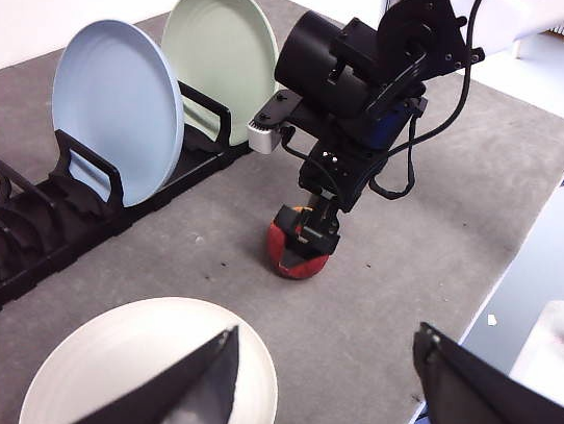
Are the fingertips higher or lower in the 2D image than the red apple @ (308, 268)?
Lower.
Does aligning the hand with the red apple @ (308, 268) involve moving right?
No.
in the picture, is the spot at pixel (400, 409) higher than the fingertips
No.
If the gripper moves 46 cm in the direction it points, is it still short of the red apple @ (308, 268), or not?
No.
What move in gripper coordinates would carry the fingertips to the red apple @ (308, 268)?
Left: 2.1 cm / down: 12.8 cm / forward: 34.6 cm.
